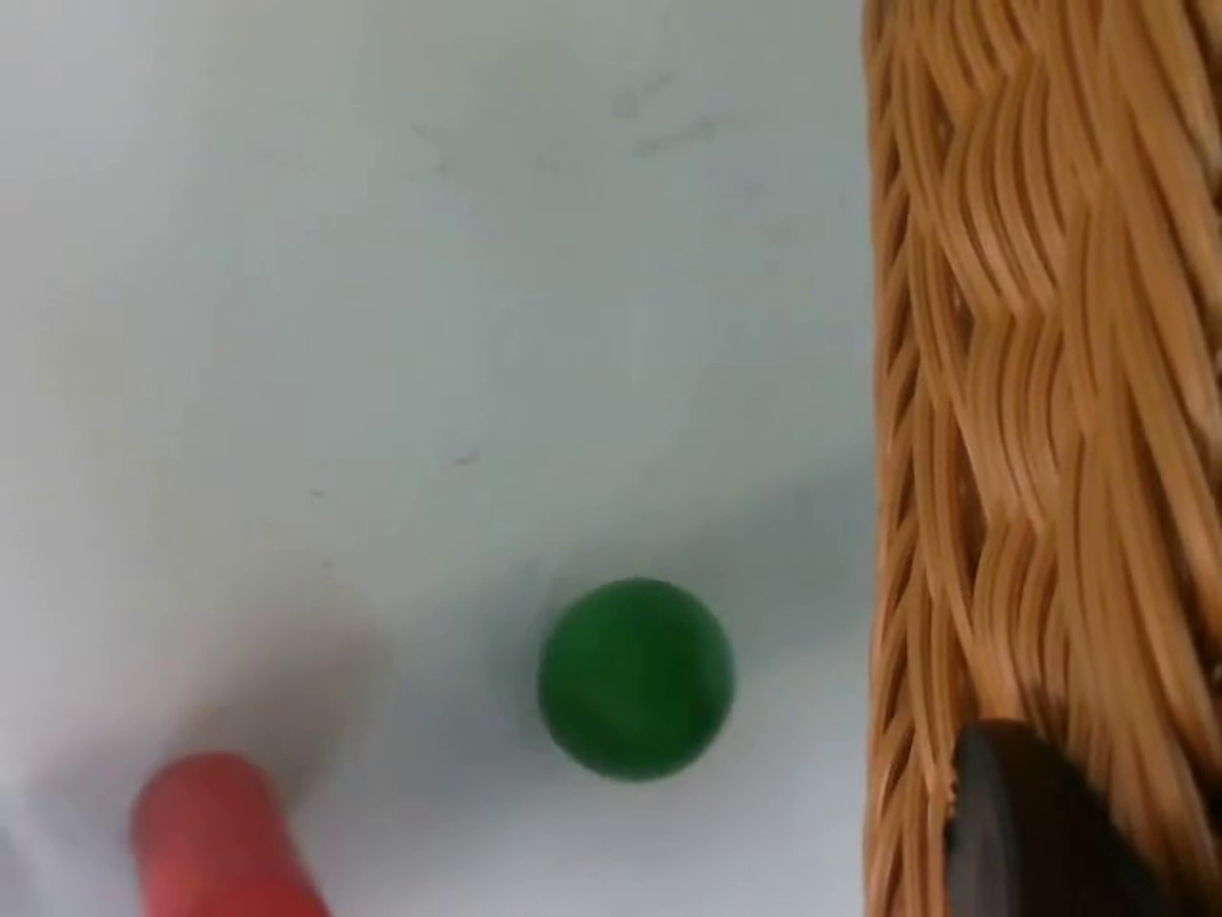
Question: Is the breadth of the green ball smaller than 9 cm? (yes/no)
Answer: Yes.

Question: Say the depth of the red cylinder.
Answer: 20.0 cm.

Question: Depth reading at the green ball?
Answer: 24.5 cm.

